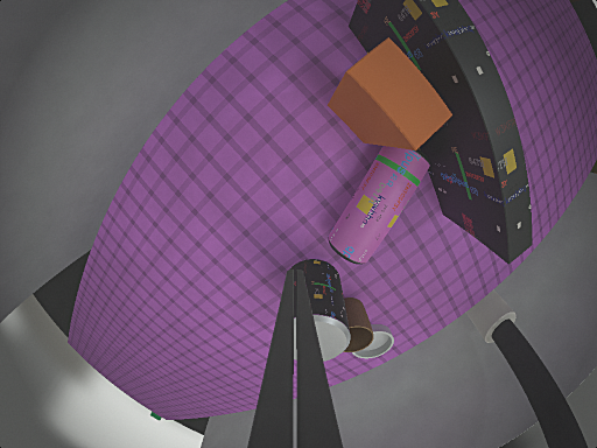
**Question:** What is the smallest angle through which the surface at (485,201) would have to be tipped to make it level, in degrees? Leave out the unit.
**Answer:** 90

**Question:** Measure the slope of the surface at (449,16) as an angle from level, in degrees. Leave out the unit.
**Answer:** 0

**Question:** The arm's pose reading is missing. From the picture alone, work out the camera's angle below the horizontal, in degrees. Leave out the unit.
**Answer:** 69

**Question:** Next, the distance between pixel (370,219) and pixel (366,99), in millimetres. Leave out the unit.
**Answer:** 126

